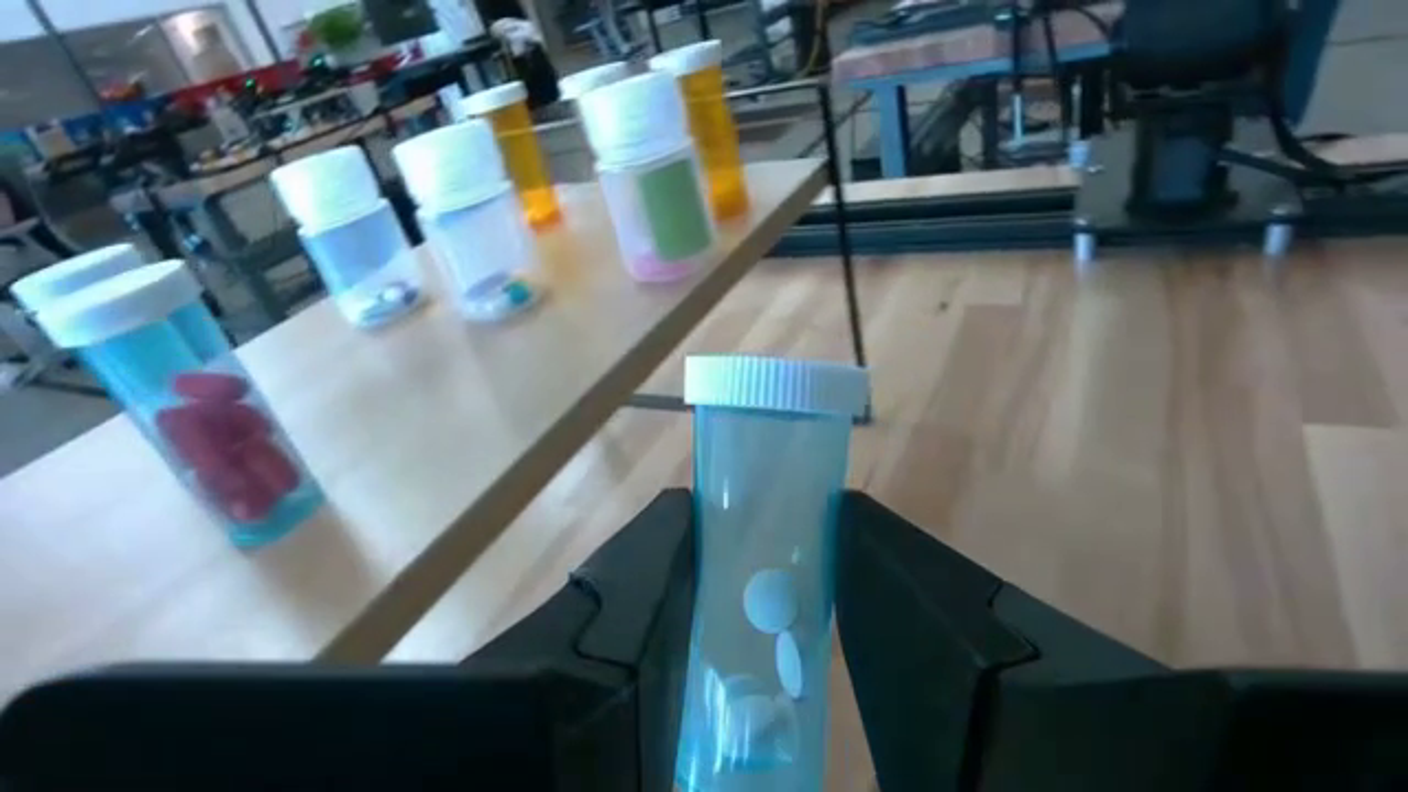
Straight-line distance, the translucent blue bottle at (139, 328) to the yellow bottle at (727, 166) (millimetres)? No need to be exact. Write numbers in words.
two hundred millimetres
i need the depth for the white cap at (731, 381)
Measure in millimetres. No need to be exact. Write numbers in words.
ninety-seven millimetres
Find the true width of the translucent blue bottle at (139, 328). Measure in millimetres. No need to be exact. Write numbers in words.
twenty-five millimetres
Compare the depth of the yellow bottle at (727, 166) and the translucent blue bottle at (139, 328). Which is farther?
the yellow bottle
